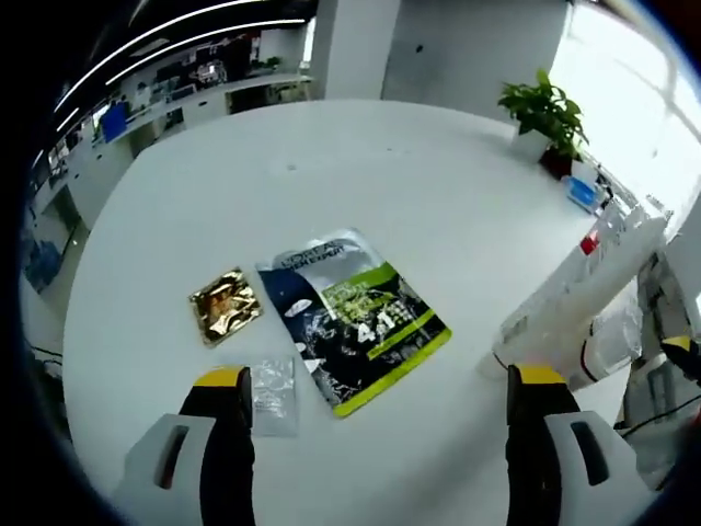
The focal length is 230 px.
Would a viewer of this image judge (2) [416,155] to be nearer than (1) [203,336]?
No

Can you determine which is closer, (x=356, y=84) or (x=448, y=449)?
(x=448, y=449)

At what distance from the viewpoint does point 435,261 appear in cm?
24.8

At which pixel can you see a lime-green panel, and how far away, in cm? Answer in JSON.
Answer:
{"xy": [392, 374], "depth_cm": 16.6}

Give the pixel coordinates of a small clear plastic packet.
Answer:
[273, 396]

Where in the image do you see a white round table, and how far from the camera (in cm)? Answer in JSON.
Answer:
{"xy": [438, 219], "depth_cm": 29.6}

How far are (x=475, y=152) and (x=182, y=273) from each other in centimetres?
67.2

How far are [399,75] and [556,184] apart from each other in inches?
111.47

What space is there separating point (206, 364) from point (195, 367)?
12mm

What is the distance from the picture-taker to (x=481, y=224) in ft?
1.013

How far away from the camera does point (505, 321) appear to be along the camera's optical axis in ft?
0.690

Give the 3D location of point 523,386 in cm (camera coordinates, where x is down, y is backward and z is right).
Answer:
(4.8, -7.2, 6.2)

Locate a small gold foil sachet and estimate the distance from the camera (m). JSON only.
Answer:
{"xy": [226, 306], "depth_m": 0.178}

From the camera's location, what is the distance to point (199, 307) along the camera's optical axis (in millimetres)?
172

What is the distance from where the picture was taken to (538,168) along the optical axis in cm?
62.7

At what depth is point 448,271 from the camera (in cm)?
24.2

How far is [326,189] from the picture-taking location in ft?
1.004

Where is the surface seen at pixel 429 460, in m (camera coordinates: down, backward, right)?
(0.142, -0.124, 0.042)

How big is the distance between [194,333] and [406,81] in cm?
328.9

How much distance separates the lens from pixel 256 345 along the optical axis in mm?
163

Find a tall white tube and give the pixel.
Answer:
[581, 287]

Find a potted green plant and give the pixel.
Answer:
(546, 115)

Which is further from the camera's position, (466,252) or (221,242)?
(466,252)
